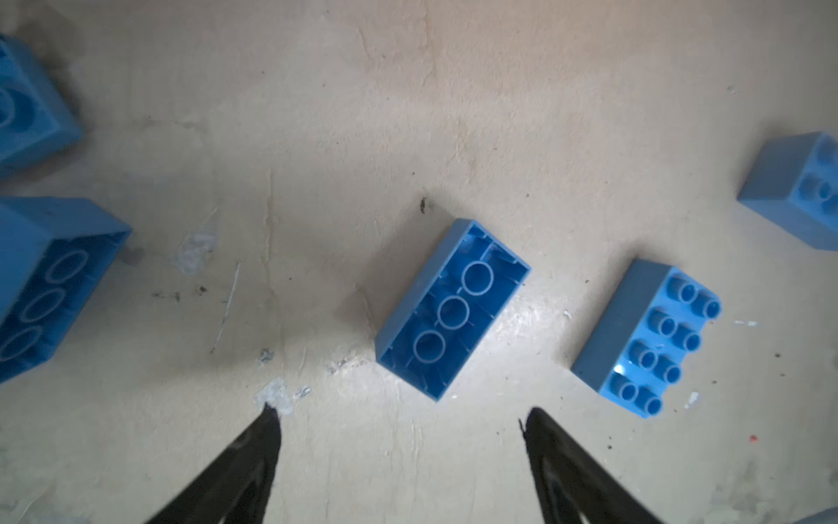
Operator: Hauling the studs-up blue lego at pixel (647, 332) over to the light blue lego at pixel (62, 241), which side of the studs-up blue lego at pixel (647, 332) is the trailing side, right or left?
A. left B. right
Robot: B
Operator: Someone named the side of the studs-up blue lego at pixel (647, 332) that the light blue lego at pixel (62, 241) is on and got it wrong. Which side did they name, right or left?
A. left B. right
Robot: B
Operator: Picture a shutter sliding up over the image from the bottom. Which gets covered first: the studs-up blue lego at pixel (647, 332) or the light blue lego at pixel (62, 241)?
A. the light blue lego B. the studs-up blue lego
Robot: B
